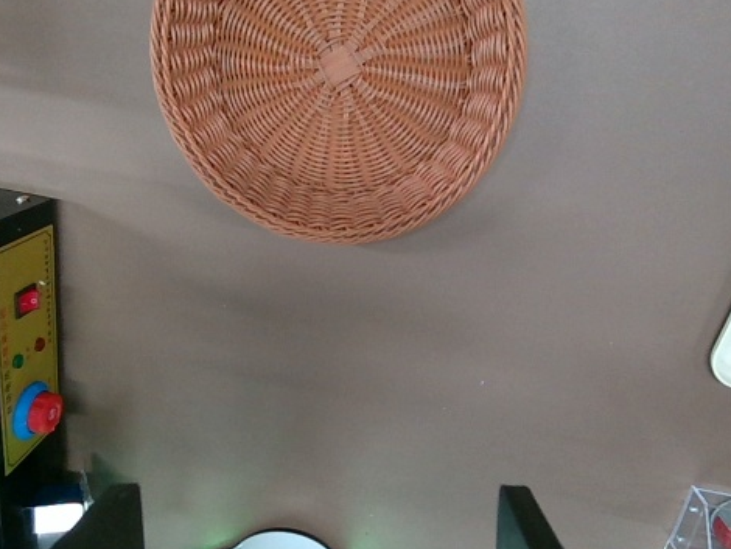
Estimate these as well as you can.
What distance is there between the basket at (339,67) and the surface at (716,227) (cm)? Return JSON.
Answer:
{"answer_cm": 36.8}
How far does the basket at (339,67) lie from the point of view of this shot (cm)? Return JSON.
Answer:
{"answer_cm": 52.1}
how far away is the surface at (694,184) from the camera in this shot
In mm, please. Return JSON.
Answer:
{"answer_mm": 537}
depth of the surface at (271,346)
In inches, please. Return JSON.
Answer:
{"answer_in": 24.7}
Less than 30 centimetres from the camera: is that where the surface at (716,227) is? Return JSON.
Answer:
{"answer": false}
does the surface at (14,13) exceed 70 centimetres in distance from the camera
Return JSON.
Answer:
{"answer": false}
